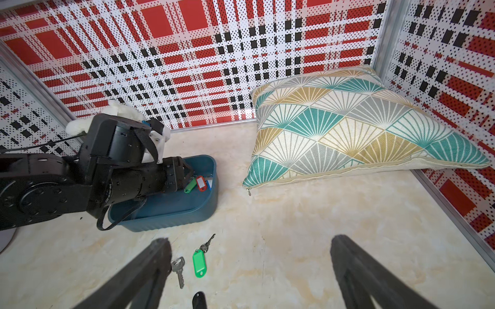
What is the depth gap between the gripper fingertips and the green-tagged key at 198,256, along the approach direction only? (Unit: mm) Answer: The green-tagged key at 198,256 is 163 millimeters ahead.
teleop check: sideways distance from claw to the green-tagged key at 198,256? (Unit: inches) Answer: I'd say 4.1 inches left.
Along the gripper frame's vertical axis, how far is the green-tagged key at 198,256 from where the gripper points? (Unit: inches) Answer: The gripper should go 9.8 inches down.
